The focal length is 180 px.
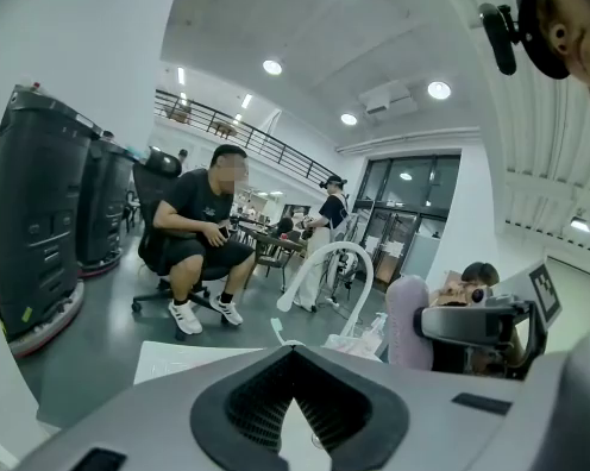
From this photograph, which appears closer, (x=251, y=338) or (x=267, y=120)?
(x=251, y=338)

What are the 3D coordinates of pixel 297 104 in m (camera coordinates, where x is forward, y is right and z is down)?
(5.407, 0.125, -4.406)

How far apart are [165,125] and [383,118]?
6.664 metres

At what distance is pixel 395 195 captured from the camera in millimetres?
5453

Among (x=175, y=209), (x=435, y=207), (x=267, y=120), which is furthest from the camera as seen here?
(x=267, y=120)

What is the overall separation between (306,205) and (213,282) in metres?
5.427

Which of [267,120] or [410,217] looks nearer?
[410,217]

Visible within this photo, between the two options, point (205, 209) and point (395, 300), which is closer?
point (395, 300)

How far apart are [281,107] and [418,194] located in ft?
16.569

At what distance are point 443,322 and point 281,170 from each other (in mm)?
6341

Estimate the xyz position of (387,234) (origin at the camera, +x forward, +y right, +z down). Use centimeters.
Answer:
(530.2, 287.1, -6.1)

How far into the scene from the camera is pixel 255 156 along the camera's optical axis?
5487mm

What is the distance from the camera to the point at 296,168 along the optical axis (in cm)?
629.7

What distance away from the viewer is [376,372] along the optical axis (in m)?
0.059

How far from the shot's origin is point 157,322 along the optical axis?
0.868 m

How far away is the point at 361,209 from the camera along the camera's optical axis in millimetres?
6304

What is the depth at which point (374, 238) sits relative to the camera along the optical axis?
5.551 metres

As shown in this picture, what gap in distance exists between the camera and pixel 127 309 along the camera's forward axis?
2.722ft

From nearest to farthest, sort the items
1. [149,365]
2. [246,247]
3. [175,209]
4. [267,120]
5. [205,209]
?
[149,365]
[175,209]
[205,209]
[246,247]
[267,120]

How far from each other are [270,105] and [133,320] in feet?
22.503

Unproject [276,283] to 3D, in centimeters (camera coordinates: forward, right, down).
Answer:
(246.8, -26.1, 68.2)

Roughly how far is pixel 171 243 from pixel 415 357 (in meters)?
1.010

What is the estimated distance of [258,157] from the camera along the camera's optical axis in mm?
5544
